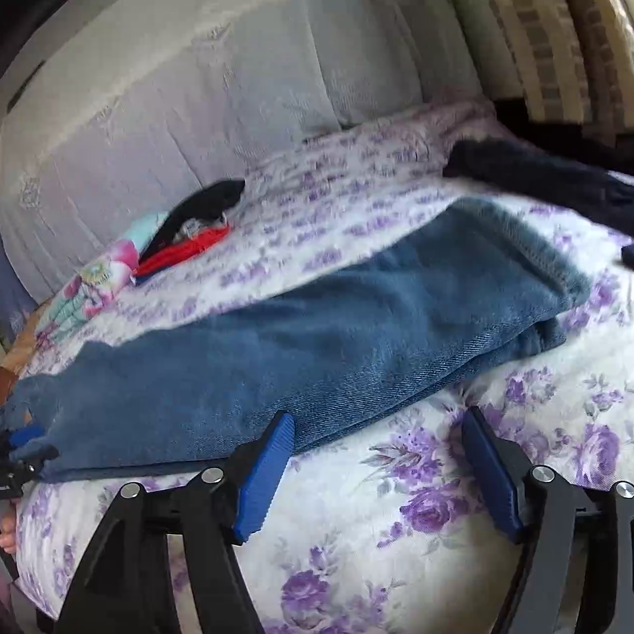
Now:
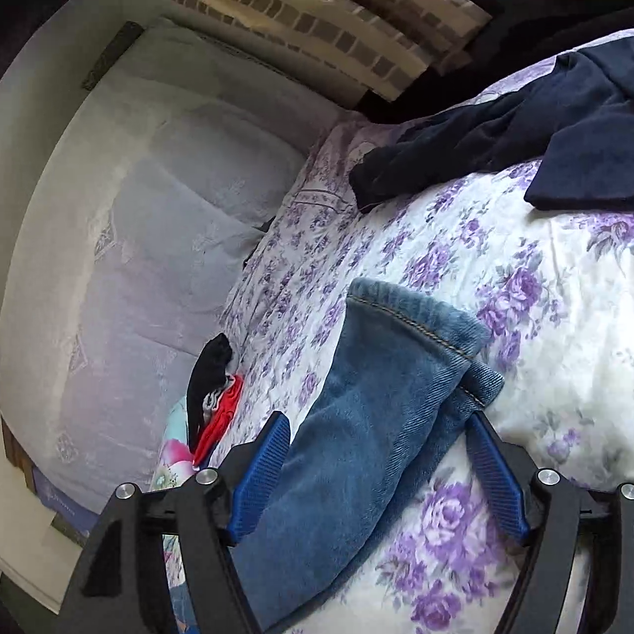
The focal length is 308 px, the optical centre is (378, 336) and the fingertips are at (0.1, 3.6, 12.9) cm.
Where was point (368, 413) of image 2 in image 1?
[425, 302]
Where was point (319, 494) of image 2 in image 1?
[323, 342]
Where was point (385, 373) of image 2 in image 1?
[471, 279]
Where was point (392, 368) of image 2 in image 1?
[484, 277]
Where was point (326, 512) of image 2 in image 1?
[332, 364]
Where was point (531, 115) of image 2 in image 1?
out of view
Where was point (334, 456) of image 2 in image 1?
[363, 318]
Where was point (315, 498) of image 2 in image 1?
[313, 344]
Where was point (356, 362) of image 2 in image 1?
[427, 256]
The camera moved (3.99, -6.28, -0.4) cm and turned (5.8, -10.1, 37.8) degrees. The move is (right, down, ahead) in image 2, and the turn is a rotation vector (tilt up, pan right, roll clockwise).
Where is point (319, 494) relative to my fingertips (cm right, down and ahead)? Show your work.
Match in image 1: (323, 342)
Lens distortion: too large to triangulate
Estimated depth ≈ 14.9 cm
Right of the camera ≈ -3.2 cm
Down from the camera ≈ 8.6 cm
From the fingertips = (right, down, depth) - fingertips = (-3.2, 8.6, 14.9) - (0.1, 3.6, 12.9) = (-3.3, 5.0, 2.0) cm
Between the fingers? no
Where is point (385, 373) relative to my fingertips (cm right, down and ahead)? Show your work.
Match in image 1: (471, 279)
Lens distortion: small
Without the rotation = (471, 279) rotated by (-5.8, 10.1, -37.8) degrees = (479, 242)
Disparity in y = 242 - 373 = -131 px
Pixels from centre = 242 - 336 = -94 px
Depth = (focal length * move down - pixels from centre * move ahead) / disparity = (308 * (-6.28) - (-94) * (-0.4)) / (-131) = (-1934.24 - 37.6) / (-131) = -1971.84 / (-131) = 15.1 cm
Right of the camera = (x - centre x) * depth / focal length = (385 - 378) * 15.1 / 308 = 0.3 cm
Down from the camera = (y - centre y) * depth / focal length = (373 - 336) * 15.1 / 308 = 1.8 cm
From the fingertips = (right, down, depth) - fingertips = (0.3, 1.8, 15.1) - (0.1, 3.6, 12.9) = (0.2, -1.8, 2.2) cm
Between the fingers? no
